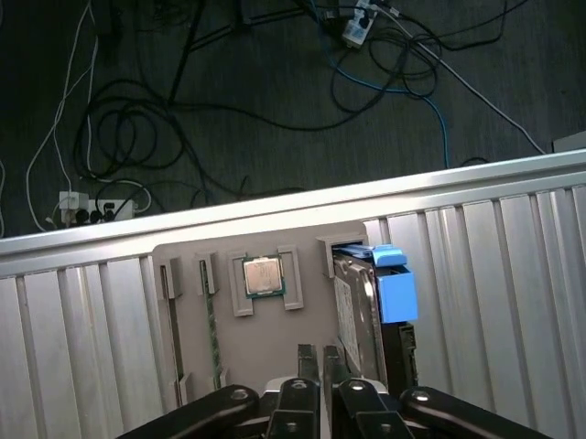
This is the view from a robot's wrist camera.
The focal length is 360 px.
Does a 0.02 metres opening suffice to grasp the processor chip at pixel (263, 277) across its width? no
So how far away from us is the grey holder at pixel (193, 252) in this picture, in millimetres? roughly 344 millimetres
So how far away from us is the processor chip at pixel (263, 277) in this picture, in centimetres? roughly 33.4 centimetres
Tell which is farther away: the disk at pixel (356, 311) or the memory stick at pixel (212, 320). the memory stick
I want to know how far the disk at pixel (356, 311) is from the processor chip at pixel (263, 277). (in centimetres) roughly 11.8 centimetres
